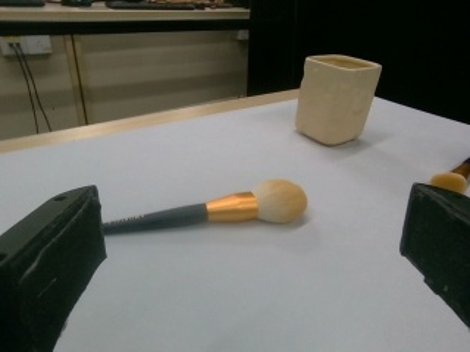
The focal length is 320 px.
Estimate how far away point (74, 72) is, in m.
1.376
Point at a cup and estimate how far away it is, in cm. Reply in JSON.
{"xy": [340, 78], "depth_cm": 40.0}
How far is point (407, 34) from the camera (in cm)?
97.1
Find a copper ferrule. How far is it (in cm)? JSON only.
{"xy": [234, 209], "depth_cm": 28.8}
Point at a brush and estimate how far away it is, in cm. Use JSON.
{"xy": [273, 203], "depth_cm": 28.8}
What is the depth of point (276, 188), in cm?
29.5
